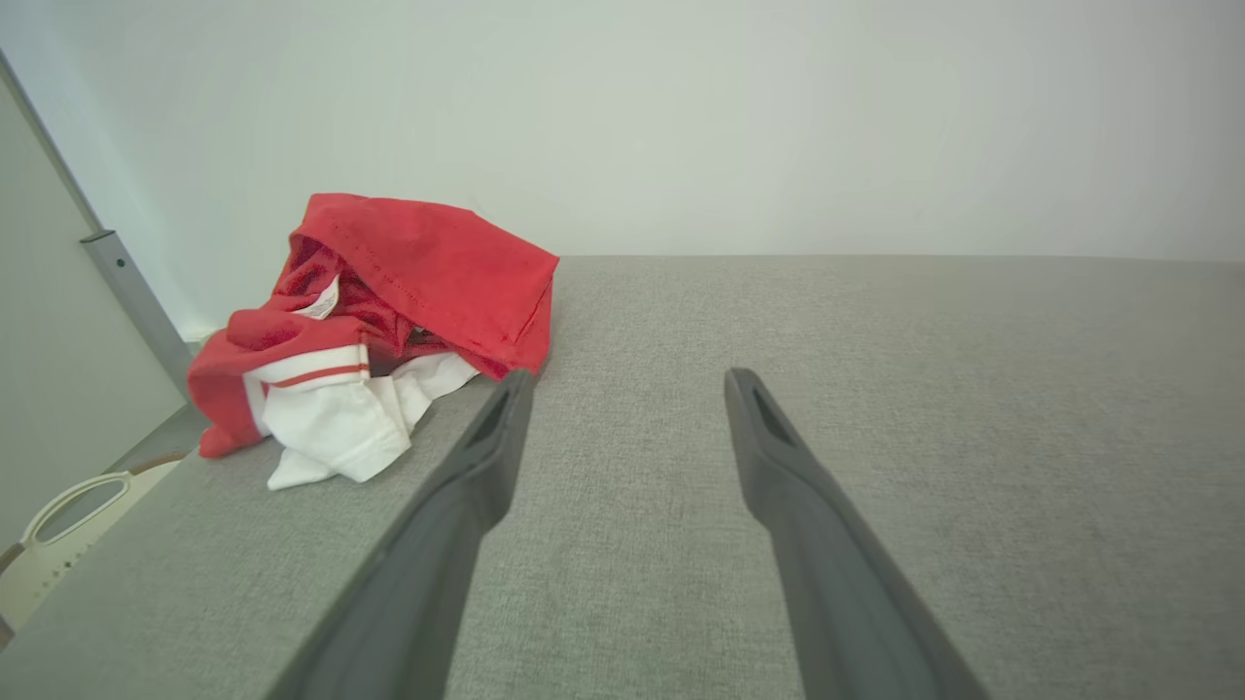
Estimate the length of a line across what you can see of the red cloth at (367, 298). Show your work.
True size ≈ 20.5 cm
Opposite edges: (206, 342), (543, 251)
Size in pixels = √((543 - 206)² + (342 - 251)²) = 349 px
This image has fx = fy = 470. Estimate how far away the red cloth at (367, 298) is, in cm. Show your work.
Depth = focal length × true size / size in pixels = 470 × 20.5 / 349 = 27.6 cm
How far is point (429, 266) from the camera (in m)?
0.288
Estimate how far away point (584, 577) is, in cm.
19.8
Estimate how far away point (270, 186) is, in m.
0.669
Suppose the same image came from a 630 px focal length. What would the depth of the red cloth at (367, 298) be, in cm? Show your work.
Depth = focal length × true size / size in pixels = 630 × 20.5 / 349 = 37.0 cm
